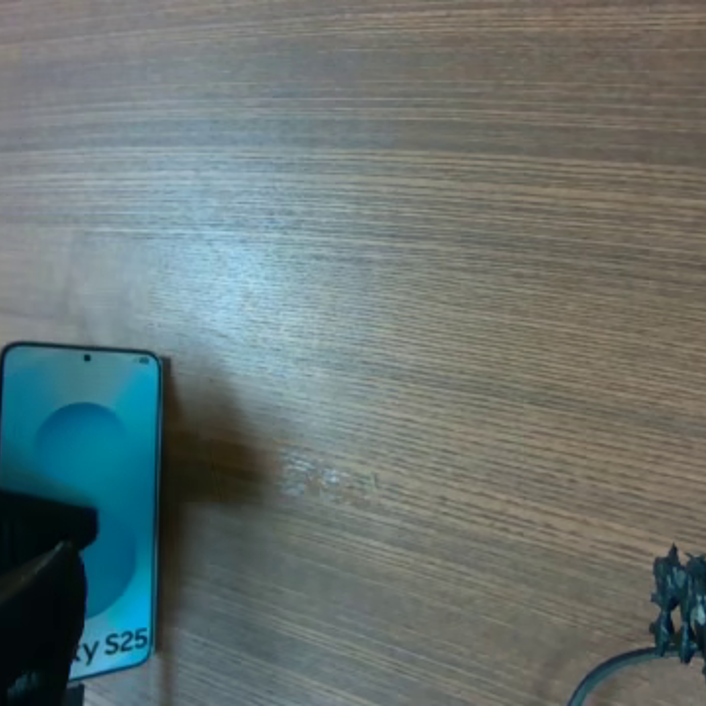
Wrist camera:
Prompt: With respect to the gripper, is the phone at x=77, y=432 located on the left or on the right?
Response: left

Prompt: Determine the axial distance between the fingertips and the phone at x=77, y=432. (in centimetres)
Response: 15.6

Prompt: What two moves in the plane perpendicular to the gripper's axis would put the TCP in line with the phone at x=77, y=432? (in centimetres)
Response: 13.4 to the left, 7.1 down

